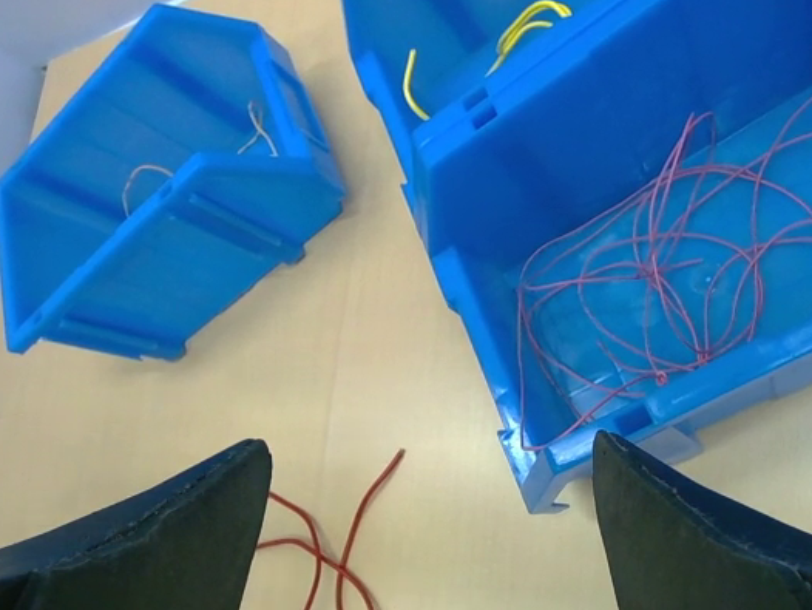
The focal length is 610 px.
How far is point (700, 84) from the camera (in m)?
0.266
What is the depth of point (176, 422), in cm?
47.8
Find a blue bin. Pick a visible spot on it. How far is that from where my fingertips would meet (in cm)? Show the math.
Where the fingertips would meet: pixel (429, 449), depth ≈ 14.9 cm
Blue bin: pixel (99, 277), depth ≈ 38.1 cm
Ahead = object depth - fingertip depth = 38.1 - 14.9 = 23.2 cm
Right of the fingertips ≈ -21.6 cm
Down from the fingertips ≈ -7.8 cm
Straight-line distance = √(ahead² + right² + down²) = √(23.2² + (-21.6)² + (-7.8)²) = 32.6 cm
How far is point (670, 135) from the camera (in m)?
0.291
